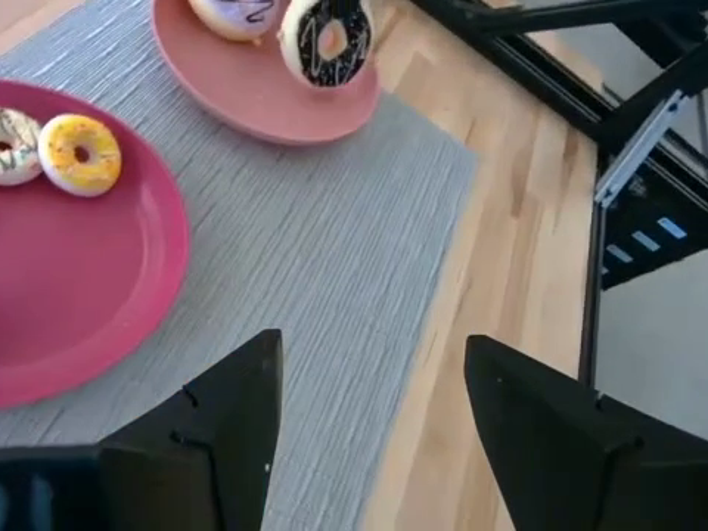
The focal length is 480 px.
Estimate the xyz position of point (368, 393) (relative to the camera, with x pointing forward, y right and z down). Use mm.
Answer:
(356, 10, 95)

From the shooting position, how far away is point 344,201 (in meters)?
0.415

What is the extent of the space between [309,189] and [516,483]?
34.1cm

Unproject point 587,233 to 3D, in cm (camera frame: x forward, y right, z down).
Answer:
(57.3, 27.6, -3.7)

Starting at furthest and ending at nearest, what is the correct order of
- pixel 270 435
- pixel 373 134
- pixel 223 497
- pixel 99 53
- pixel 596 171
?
pixel 596 171, pixel 373 134, pixel 99 53, pixel 270 435, pixel 223 497

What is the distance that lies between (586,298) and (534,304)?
0.270ft

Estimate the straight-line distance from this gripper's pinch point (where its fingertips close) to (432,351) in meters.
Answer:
0.298

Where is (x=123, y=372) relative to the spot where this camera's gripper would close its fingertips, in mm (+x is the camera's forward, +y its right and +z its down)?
(176, -148, 45)

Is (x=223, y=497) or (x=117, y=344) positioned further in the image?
(x=117, y=344)

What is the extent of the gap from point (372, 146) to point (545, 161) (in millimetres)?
255

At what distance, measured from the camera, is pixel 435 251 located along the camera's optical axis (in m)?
0.444

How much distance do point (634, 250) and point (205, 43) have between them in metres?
0.687

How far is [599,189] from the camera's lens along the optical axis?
0.611 metres

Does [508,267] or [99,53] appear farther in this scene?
[508,267]

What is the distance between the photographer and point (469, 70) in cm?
59.7

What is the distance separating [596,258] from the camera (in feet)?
1.841

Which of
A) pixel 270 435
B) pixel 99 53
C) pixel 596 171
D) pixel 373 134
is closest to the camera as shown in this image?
pixel 270 435

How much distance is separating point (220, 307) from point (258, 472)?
0.257 metres

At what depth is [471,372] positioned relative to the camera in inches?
4.14

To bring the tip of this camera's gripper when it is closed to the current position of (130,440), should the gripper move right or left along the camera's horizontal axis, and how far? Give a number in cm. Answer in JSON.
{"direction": "left", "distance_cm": 3.4}

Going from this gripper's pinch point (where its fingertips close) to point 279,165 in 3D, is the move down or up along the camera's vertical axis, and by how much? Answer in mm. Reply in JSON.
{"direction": "up", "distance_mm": 104}

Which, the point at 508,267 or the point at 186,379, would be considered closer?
the point at 186,379

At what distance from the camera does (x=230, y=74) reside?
0.402m

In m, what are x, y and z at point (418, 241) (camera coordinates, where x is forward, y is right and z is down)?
(0.438, 0.058, -0.022)

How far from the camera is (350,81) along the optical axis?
1.501 ft

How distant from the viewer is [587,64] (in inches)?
27.87

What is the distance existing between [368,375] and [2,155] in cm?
28.1
